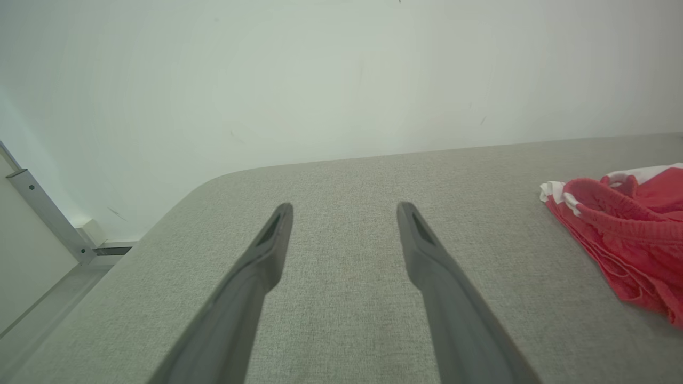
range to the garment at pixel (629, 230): 19.0 cm.
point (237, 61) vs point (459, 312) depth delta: 50.7 cm.
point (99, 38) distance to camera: 56.6 cm.
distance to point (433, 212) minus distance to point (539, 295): 9.6 cm.
